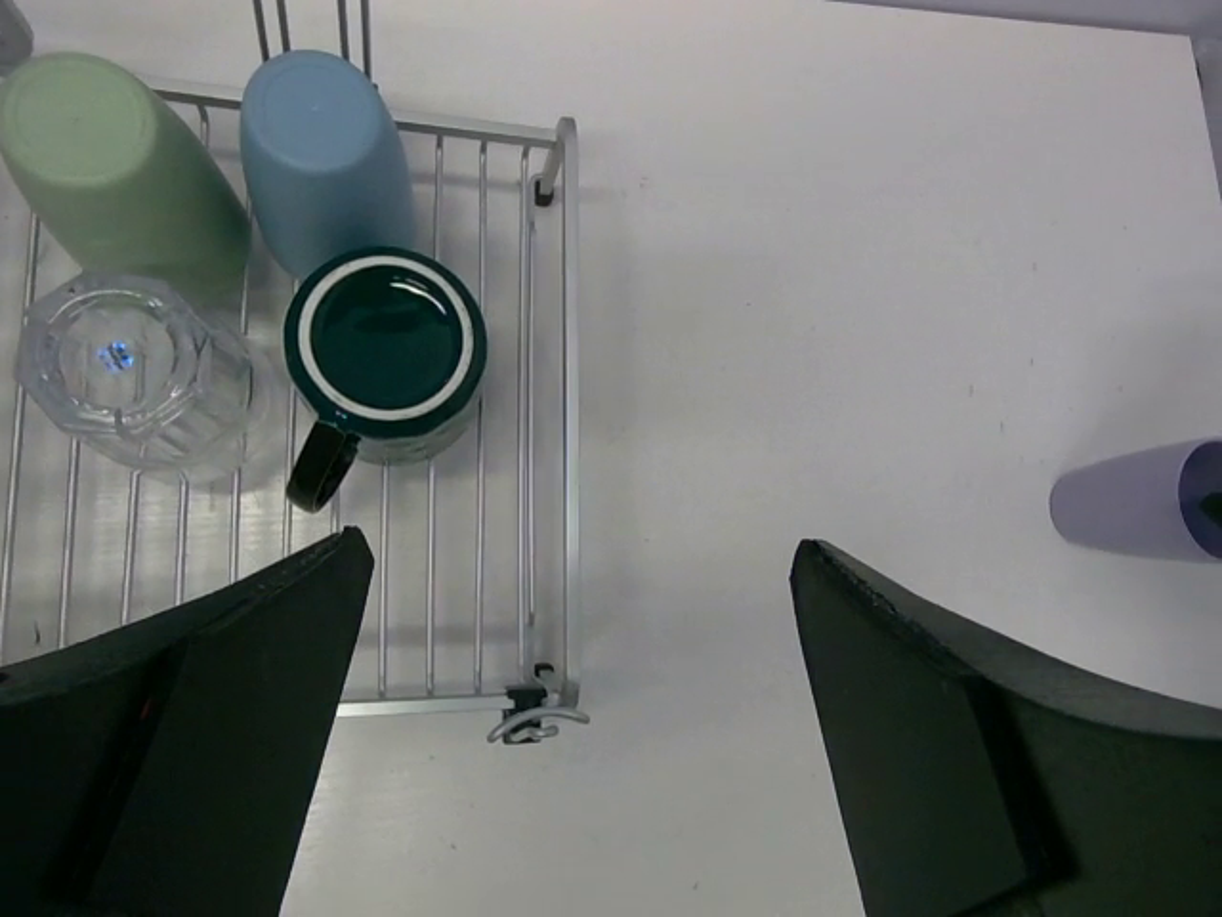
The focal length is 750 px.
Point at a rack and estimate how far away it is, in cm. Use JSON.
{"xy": [472, 610], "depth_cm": 43.2}
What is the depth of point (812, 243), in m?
0.519
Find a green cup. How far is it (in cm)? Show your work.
Location: (125, 186)
Endpoints: (54, 236), (189, 130)
Apparent size = sqrt((189 - 54)^2 + (236 - 130)^2) = 172 px
Actual size ≈ 6.7 cm
Depth = focal length * actual size / apparent size = 750 * 6.7 / 172 = 29.2 cm
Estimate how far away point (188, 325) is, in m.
0.287
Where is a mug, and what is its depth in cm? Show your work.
Location: (384, 329)
Endpoints: (293, 380), (480, 378)
Apparent size = sqrt((480 - 293)^2 + (380 - 378)^2) = 187 px
Actual size ≈ 7.4 cm
Depth = focal length * actual size / apparent size = 750 * 7.4 / 187 = 29.7 cm
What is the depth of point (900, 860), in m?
0.095
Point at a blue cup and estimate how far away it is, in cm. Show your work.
Location: (329, 182)
Endpoints: (246, 179), (397, 136)
Apparent size = sqrt((397 - 246)^2 + (179 - 136)^2) = 157 px
Actual size ≈ 6.4 cm
Depth = focal length * actual size / apparent size = 750 * 6.4 / 157 = 30.6 cm
